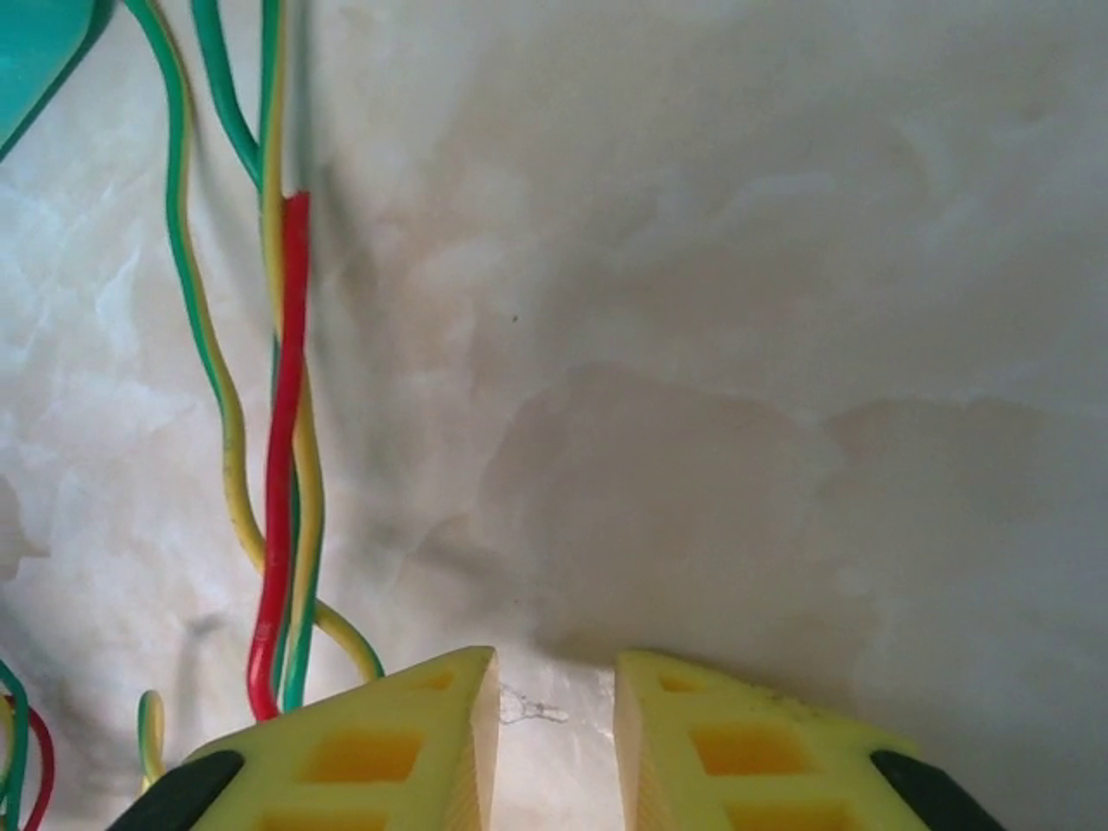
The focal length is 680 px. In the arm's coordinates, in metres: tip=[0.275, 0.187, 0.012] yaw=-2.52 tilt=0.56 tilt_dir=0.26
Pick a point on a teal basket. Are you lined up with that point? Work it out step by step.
Teal basket: at (47, 35)
Where the gripper would land: (571, 666)
Offset right in the image: about -0.086 m
Offset up in the image: about 0.090 m
Image right, in the arm's axes = (cos(yaw), sin(yaw)) = (cos(-2.52), sin(-2.52)) = (-0.813, -0.582)
Image up, in the arm's axes = (-sin(yaw), cos(yaw)) = (0.582, -0.813)
Move = offset right * image right + offset up * image up = -0.086 * (-0.813, -0.582) + 0.090 * (0.582, -0.813) = (0.122, -0.023) m
Target = tip + move = (0.275, 0.187) + (0.122, -0.023) = (0.397, 0.164) m
Length of the move = sqrt(0.122^2 + (-0.023)^2) = 0.124 m
Lined up (within 0.02 m)? 0.124 >= 0.02, so no
